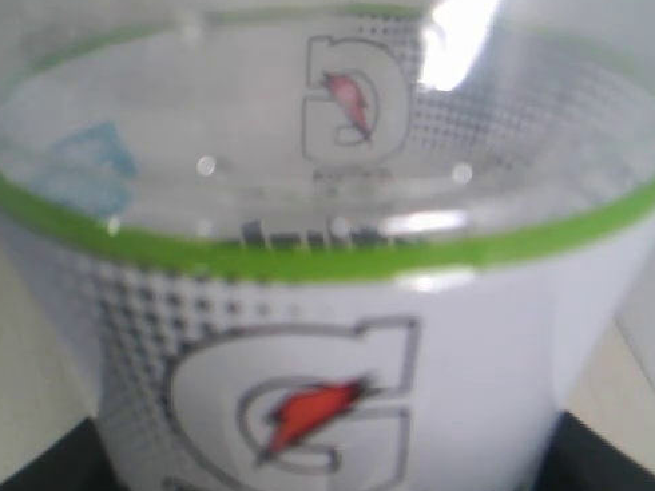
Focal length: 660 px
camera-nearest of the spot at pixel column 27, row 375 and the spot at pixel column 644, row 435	the spot at pixel column 27, row 375
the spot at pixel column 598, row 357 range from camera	0.295 meters
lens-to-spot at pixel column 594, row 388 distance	0.284 meters
